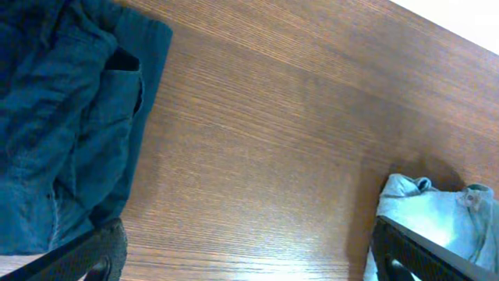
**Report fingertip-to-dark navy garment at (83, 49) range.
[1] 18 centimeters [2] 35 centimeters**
1

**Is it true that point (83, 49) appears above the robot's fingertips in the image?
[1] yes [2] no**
1

